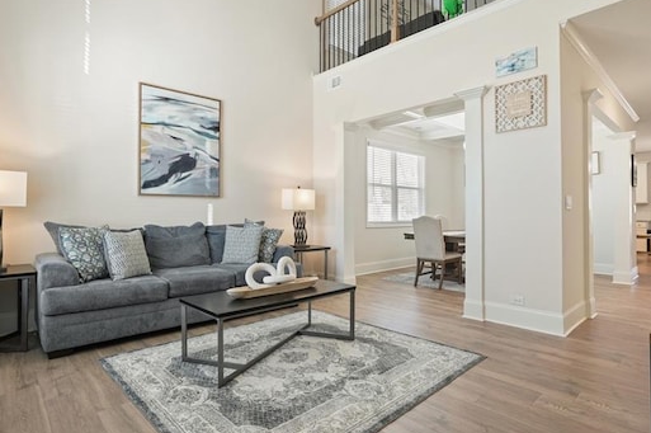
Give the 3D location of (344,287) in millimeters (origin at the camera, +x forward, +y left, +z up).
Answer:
(2865, -152, -546)

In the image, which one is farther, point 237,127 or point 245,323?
point 237,127

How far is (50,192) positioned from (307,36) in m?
3.91

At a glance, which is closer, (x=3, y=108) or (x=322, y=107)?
(x=3, y=108)

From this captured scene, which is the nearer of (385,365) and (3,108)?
(385,365)

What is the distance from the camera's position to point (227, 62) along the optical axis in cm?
478

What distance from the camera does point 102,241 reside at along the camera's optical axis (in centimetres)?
335

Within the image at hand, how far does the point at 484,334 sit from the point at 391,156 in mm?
4608

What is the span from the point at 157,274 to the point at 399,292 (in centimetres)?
282

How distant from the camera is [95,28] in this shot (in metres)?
3.84

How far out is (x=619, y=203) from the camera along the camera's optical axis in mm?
5397

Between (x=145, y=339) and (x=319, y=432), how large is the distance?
6.45 ft

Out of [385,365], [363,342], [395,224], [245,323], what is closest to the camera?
[385,365]

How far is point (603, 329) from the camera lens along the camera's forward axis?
3.15 meters

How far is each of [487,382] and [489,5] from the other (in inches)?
130

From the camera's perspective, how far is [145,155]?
4.10 meters

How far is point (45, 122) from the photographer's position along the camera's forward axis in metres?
3.56

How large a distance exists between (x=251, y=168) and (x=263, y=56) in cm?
152

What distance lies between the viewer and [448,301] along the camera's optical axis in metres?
4.23

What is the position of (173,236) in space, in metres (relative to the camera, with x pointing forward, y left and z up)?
(3.97, 1.56, -0.21)

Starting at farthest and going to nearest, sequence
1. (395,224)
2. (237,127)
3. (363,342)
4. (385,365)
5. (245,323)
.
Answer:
(395,224) → (237,127) → (245,323) → (363,342) → (385,365)

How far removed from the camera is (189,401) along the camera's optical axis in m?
2.01

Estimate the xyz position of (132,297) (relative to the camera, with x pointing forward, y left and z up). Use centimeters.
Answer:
(302, 150, -64)
